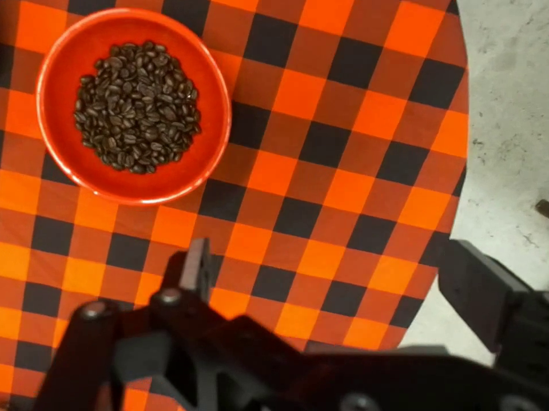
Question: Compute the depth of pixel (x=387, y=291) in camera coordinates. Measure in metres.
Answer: It's roughly 0.480 m from the lens.

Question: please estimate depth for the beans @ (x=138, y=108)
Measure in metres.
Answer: Depth: 0.375 m.

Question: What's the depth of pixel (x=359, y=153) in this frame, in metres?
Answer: Roughly 0.425 m.

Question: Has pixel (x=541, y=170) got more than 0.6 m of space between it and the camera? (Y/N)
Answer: Y

